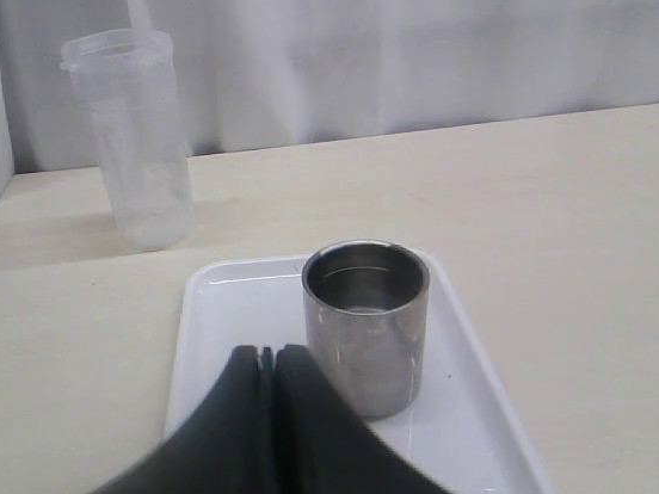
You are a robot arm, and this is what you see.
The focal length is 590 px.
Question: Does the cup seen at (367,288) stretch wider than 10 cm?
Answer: no

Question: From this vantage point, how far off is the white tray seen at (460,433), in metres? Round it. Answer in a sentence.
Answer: The camera is separated from the white tray seen at (460,433) by 0.32 m.

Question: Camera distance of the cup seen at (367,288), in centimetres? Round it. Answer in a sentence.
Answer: In camera coordinates, the cup seen at (367,288) has a depth of 37 cm.

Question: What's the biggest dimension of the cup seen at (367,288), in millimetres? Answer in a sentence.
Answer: The overall length of the cup seen at (367,288) works out to 104 mm.

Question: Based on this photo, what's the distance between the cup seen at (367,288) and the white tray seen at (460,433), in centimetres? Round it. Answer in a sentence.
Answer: From the cup seen at (367,288) to the white tray seen at (460,433) it is 10 cm.

